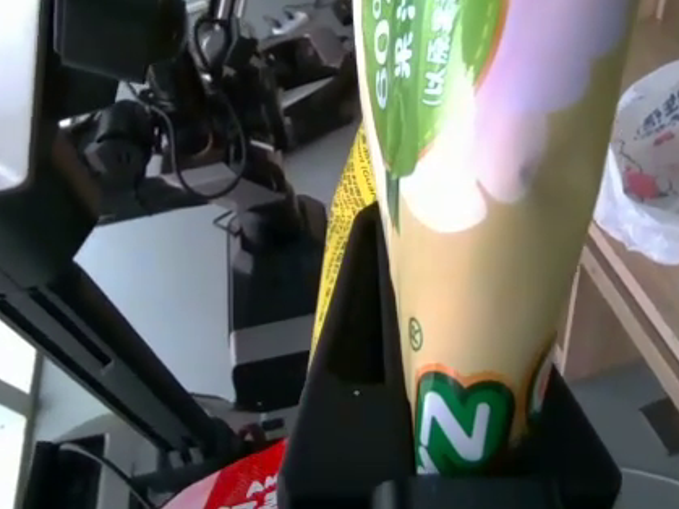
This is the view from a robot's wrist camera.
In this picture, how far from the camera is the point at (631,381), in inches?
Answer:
47.1
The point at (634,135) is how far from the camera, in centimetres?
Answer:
63.1
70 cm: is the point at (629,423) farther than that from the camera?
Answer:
yes
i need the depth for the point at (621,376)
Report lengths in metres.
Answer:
1.207
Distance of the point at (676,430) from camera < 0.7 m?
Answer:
no
